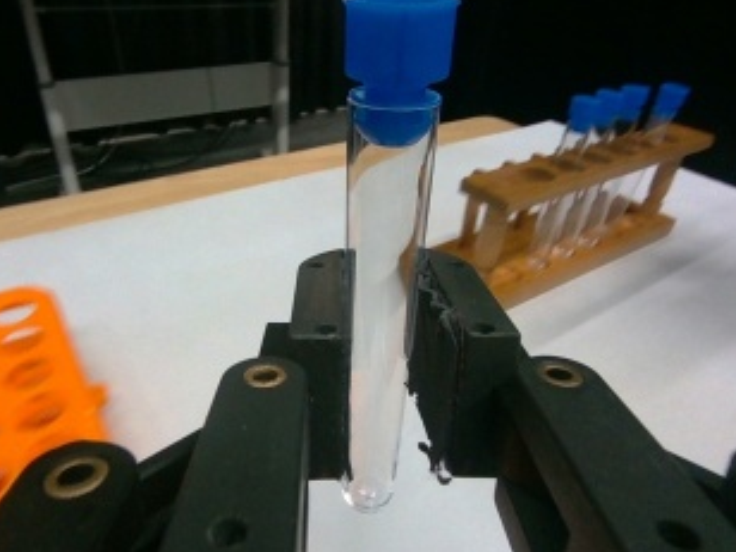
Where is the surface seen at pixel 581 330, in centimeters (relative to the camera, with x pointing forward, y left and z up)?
(33.6, -13.4, -3.5)

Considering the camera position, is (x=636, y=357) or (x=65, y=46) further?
(x=65, y=46)

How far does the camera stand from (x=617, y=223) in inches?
16.97

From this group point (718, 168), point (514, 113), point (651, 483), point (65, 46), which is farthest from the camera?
point (65, 46)

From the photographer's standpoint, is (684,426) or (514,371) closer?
(514,371)

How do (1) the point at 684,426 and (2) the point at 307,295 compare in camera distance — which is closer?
(2) the point at 307,295

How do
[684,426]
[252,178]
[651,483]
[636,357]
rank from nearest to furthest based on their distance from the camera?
[651,483] → [684,426] → [636,357] → [252,178]

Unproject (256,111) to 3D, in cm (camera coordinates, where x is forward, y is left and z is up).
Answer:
(234.6, 51.2, 75.4)

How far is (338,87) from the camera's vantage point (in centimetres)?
252.6

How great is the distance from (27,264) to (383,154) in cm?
35.7

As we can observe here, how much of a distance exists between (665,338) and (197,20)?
206.5 centimetres

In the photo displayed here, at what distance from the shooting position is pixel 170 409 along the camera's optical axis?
0.818ft

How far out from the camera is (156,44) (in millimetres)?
1861

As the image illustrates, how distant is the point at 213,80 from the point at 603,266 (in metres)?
1.640

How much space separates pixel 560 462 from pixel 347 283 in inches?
1.51

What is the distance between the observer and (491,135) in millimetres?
684

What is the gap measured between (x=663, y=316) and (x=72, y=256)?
402 millimetres

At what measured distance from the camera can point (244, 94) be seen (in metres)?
1.825

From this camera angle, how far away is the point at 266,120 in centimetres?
239.8

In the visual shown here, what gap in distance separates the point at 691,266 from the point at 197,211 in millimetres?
391

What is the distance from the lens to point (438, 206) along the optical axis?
18.19 inches

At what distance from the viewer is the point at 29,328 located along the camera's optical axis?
0.225 metres

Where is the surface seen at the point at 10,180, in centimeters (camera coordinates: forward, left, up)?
(176.8, 128.3, 34.4)
